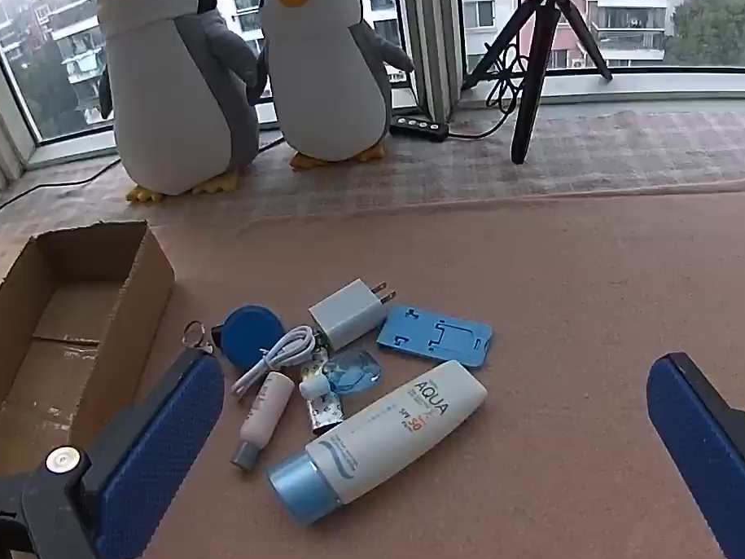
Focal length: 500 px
Question: Considering only the vertical axis of the image, is the white charger plug down or up from the small white bottle?
Answer: Up.

Question: Seen from the wrist camera, is moving the blue phone stand seen at (436, 336) toward the small white bottle a move to the right or to the left?
Answer: Left.

Question: The small white bottle stays put; if you carried the sunscreen tube there, would you move it right or left across the image?
Answer: Left.

Question: Which way should someone move the round blue case seen at (253, 336) so it appears centred left-to-right in the photo, with the camera unchanged?
Answer: Right.

Question: In the wrist camera image, does the white charger plug need to be moved right or left to be at the pink towel seen at (595, 295)?
Answer: Right.

